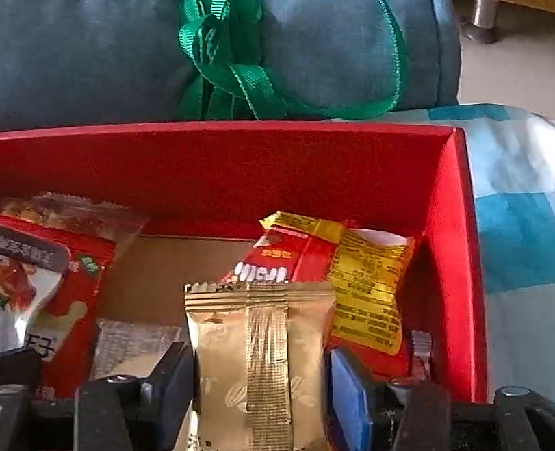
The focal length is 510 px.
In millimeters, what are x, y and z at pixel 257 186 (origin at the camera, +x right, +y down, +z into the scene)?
(-9, -17, 224)

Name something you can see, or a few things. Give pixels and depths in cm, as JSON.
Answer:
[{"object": "gold packet", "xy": [263, 377], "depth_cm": 13.4}, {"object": "red bag", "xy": [74, 302], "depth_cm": 18.8}]

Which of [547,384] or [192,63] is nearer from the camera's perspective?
[547,384]

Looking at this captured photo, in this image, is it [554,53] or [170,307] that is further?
[554,53]

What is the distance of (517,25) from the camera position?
2.610 ft

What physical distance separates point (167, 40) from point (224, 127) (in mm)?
109

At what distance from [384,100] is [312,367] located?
177mm

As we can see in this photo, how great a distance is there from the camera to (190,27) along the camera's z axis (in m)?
0.261

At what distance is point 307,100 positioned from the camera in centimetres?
27.1

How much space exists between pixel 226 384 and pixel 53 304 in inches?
3.57

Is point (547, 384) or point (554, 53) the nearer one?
point (547, 384)

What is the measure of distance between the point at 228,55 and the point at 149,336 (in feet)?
0.529

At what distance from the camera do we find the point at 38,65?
0.254 meters

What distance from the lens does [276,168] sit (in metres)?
0.215

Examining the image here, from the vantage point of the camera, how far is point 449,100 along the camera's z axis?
277mm

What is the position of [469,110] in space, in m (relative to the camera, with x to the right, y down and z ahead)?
(0.113, -0.068, 0.279)

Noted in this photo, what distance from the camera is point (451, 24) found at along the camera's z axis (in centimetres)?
26.8

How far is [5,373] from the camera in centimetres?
14.7
